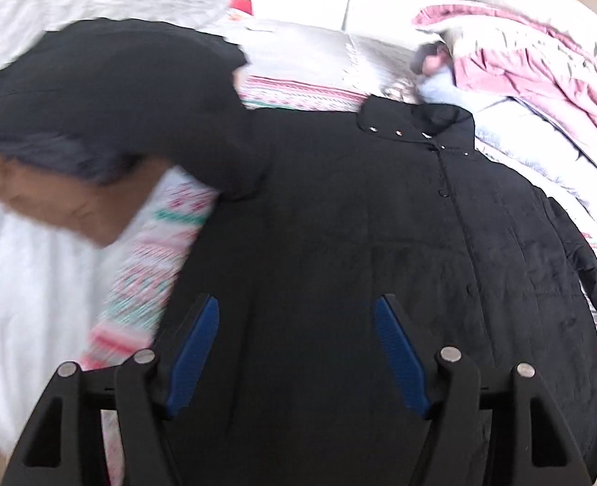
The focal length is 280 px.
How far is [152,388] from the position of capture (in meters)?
0.061

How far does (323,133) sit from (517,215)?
32.2 centimetres

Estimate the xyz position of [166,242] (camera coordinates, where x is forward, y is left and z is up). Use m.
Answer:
(0.244, 0.123, -0.001)

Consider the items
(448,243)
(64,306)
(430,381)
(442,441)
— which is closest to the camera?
(442,441)

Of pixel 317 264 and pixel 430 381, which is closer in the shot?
pixel 430 381

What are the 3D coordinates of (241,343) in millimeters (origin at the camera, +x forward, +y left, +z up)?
(195, 41, -73)

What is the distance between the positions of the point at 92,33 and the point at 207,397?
0.394 metres

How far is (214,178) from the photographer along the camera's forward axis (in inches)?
10.42

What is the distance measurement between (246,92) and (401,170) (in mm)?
336

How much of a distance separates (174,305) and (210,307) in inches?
4.77

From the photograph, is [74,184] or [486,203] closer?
[74,184]

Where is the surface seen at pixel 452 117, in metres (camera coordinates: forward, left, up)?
(0.438, -0.292, 0.232)

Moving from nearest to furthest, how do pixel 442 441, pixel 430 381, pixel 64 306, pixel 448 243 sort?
pixel 442 441, pixel 430 381, pixel 64 306, pixel 448 243

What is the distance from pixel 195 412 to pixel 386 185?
0.985ft

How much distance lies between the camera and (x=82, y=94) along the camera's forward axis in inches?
6.97

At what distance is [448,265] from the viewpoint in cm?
26.8

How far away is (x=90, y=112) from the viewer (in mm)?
184

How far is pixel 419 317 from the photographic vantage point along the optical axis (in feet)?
0.750

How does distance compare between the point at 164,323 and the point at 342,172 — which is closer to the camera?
the point at 164,323

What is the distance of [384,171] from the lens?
33.9 centimetres

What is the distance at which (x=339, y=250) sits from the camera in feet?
0.849

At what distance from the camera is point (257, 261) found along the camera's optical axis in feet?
0.783

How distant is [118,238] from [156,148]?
0.319ft
